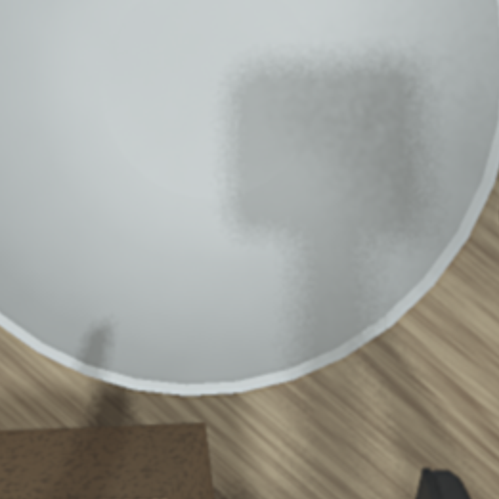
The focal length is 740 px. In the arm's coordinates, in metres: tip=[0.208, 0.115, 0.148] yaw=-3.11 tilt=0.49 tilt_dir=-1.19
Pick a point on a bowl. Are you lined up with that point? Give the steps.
Bowl: at (197, 94)
Spot straight below the gripper: (281, 273)
Gap right in the image ≈ -0.030 m
Gap up in the image ≈ 0.057 m
Image right, in the arm's axes = (cos(yaw), sin(yaw)) = (cos(-3.11), sin(-3.11)) = (-1.000, -0.032)
Image up, in the arm's axes = (-sin(yaw), cos(yaw)) = (0.032, -1.000)
Move = gap right × image right + gap up × image up = -0.030 × (-1.000, -0.032) + 0.057 × (0.032, -1.000) = (0.032, -0.056) m
New position = tip + move = (0.208, 0.115) + (0.032, -0.056) = (0.240, 0.059) m
Distance to move = √(0.032² + (-0.056)²) = 0.064 m
Lined up (within 0.02 m)? 0.064 ≥ 0.02, so no
